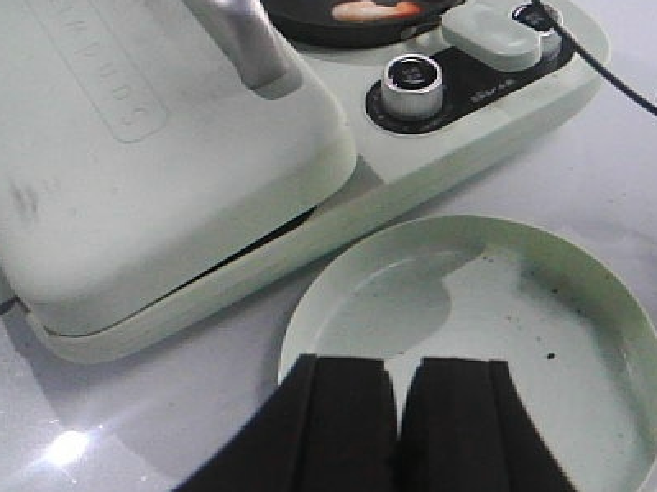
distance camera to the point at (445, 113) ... 42.4 cm.
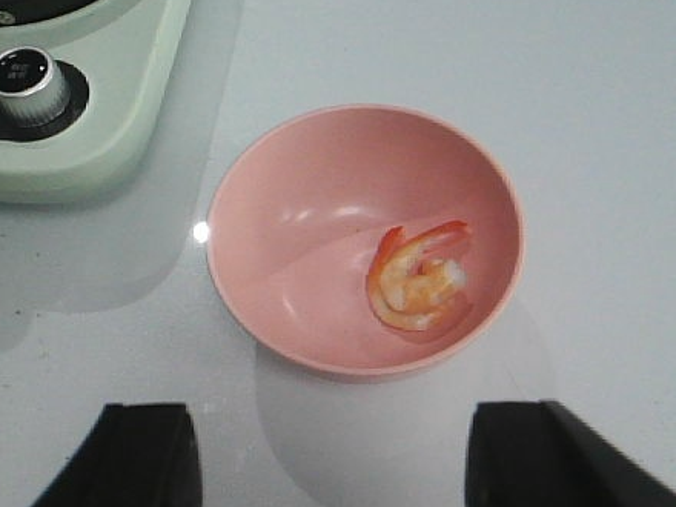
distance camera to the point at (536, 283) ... 37.1 cm.
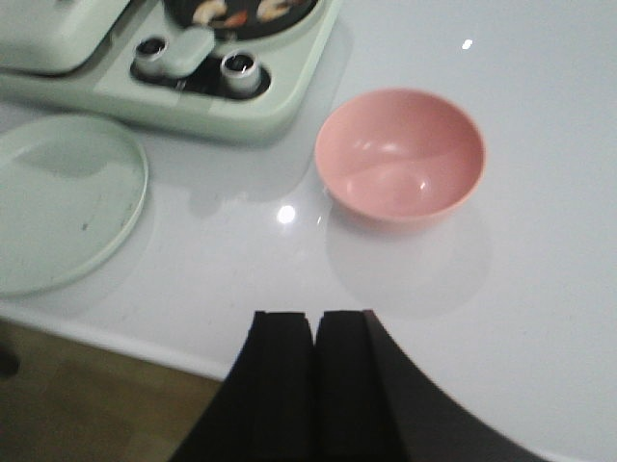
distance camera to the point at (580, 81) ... 49.0 cm.
